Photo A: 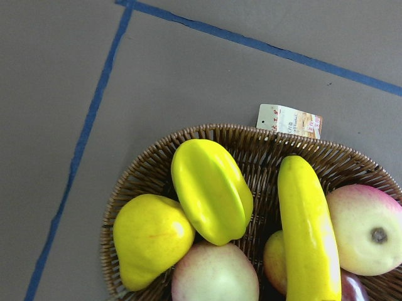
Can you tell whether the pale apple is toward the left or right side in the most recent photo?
right

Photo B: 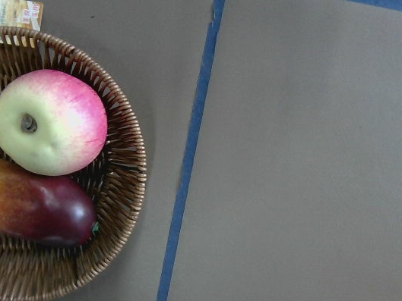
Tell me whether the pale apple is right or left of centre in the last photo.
left

